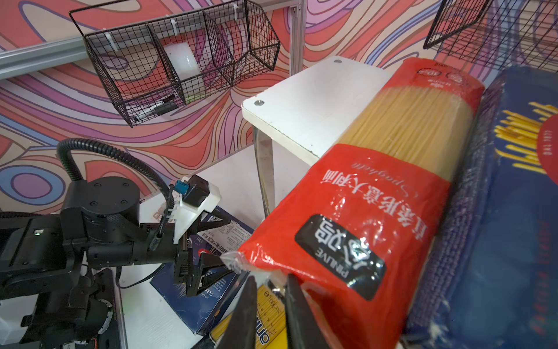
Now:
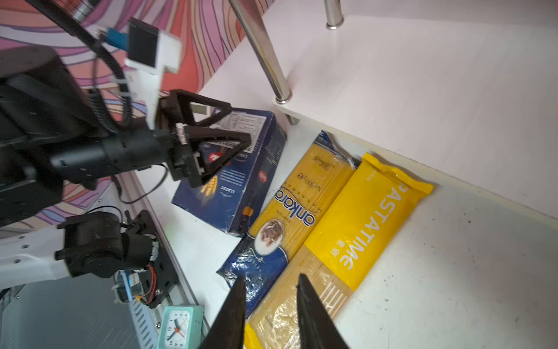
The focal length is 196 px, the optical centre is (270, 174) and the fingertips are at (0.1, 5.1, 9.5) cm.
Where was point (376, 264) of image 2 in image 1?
out of view
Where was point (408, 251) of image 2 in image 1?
out of view
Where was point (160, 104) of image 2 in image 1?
[188, 228]
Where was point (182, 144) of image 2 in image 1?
[195, 263]
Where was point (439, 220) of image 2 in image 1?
out of view
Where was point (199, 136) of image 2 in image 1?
[211, 265]
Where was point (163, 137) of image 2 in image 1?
[183, 257]
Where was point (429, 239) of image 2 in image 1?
out of view
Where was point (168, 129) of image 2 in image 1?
[185, 242]
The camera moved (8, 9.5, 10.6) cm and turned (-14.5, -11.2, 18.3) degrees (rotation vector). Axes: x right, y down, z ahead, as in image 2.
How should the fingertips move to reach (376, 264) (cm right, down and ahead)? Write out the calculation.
In image 1: out of view, so can't triangulate
Depth ≈ 25.5 cm
Right of the camera ≈ 14.0 cm
Down from the camera ≈ 11.0 cm
From the fingertips = (right, down, depth) - fingertips = (14.0, 11.0, 25.5) - (0.1, 5.1, 9.5) = (13.9, 5.9, 16.0) cm
Is that point where the fingertips would close? no
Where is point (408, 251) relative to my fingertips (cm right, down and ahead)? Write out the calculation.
In image 1: out of view, so can't triangulate
Depth ≈ 24.7 cm
Right of the camera ≈ 17.6 cm
Down from the camera ≈ 9.1 cm
From the fingertips = (right, down, depth) - fingertips = (17.6, 9.1, 24.7) - (0.1, 5.1, 9.5) = (17.5, 4.0, 15.2) cm
Is that point where the fingertips would close? no
